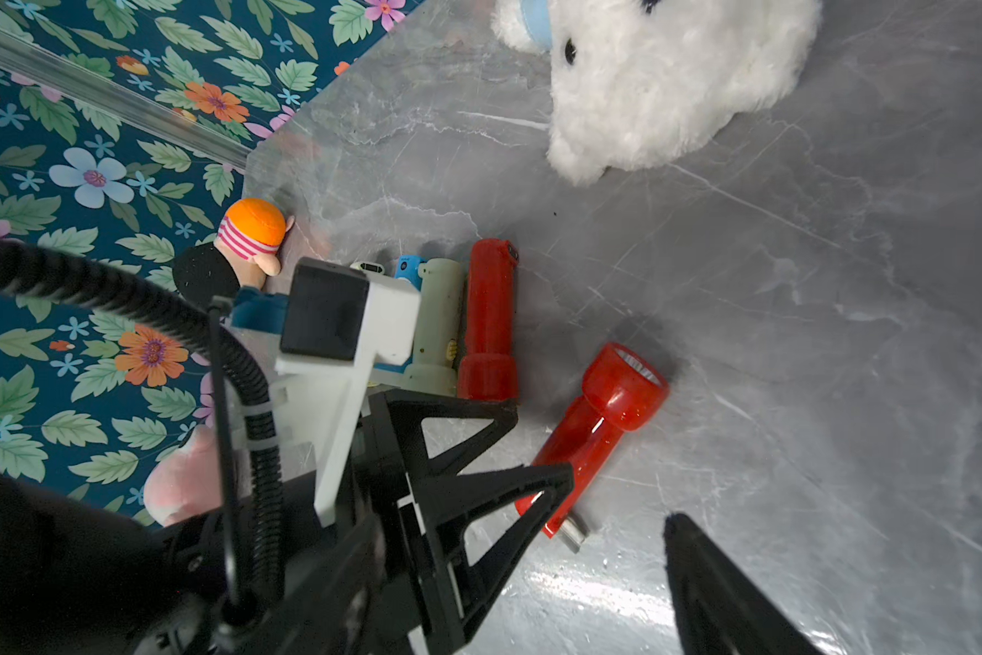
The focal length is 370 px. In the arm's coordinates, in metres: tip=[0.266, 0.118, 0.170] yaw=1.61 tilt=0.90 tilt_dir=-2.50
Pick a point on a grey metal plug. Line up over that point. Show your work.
Grey metal plug: at (573, 536)
Spot straight below the gripper: (673, 470)
Offset right in the image ≈ -0.066 m
Offset up in the image ≈ -0.043 m
Image right, in the arm's axes = (cos(yaw), sin(yaw)) = (cos(1.61), sin(1.61)) = (-0.039, 0.999)
Image up, in the arm's axes = (-sin(yaw), cos(yaw)) = (-0.999, -0.039)
Move = offset right · image right + offset up · image up = -0.066 · (-0.039, 0.999) + (-0.043) · (-0.999, -0.039) = (0.046, -0.064) m
Goal = tip + move = (0.266, 0.118) + (0.046, -0.064) = (0.312, 0.054) m
Distance to move = √(0.046² + (-0.064)²) = 0.079 m
Lined up before the move (within 0.02 m)? 0.079 ≥ 0.02, so no
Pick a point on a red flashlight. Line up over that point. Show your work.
Red flashlight: at (592, 437)
Spot straight below the gripper: (673, 470)
Offset right in the image ≈ -0.035 m
Offset up in the image ≈ 0.018 m
Image right, in the arm's axes = (cos(yaw), sin(yaw)) = (cos(1.61), sin(1.61)) = (-0.039, 0.999)
Image up, in the arm's axes = (-sin(yaw), cos(yaw)) = (-0.999, -0.039)
Move = offset right · image right + offset up · image up = -0.035 · (-0.039, 0.999) + 0.018 · (-0.999, -0.039) = (-0.017, -0.036) m
Goal = tip + move = (0.266, 0.118) + (-0.017, -0.036) = (0.249, 0.082) m
Distance to move = √((-0.017)² + (-0.036)²) = 0.040 m
Lined up before the move (within 0.02 m)? 0.040 ≥ 0.02, so no
